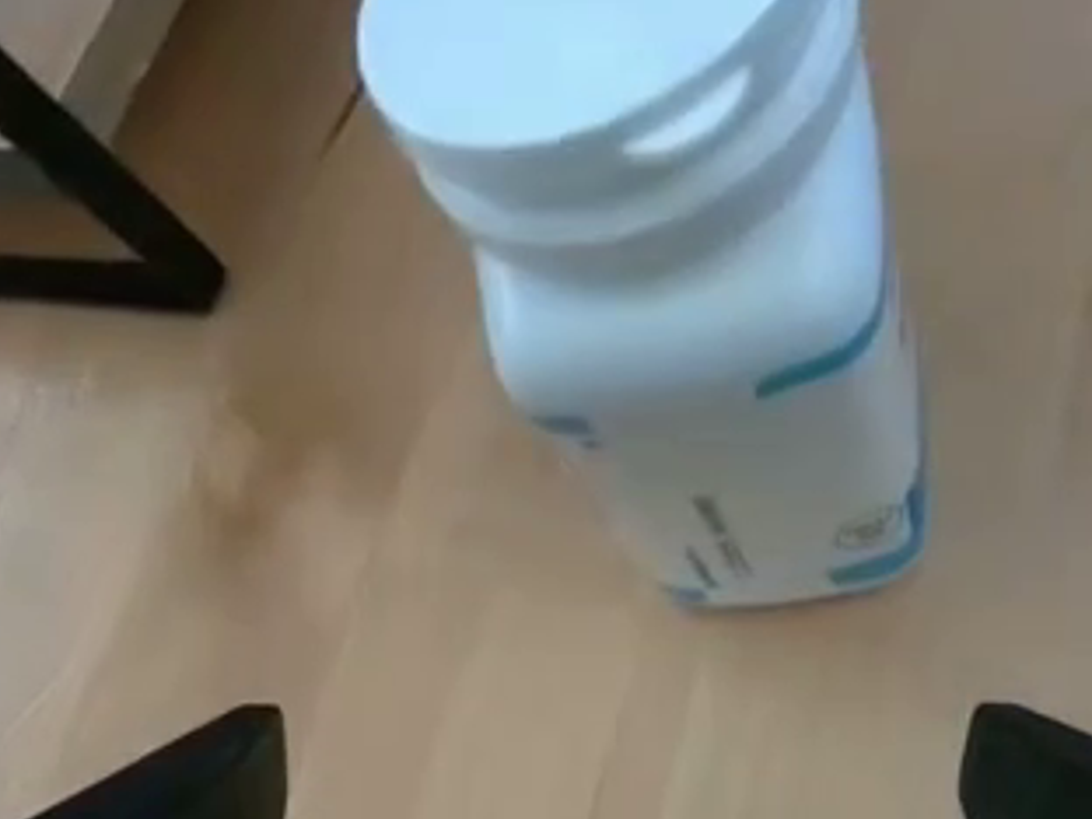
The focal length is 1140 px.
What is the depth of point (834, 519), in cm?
12.5
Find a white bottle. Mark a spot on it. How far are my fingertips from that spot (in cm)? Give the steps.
Where the fingertips would meet: at (619, 770), depth ≈ 11.0 cm
White bottle: at (617, 82), depth ≈ 8.2 cm
Ahead = object depth - fingertip depth = 8.2 - 11.0 = -2.8 cm
Right of the fingertips ≈ -0.3 cm
Down from the fingertips ≈ -5.5 cm
Straight-line distance = sqrt(ahead^2 + right^2 + down^2) = sqrt((-2.8)^2 + (-0.3)^2 + (-5.5)^2) = 6.2 cm
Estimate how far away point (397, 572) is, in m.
0.176
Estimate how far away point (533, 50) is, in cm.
8.7
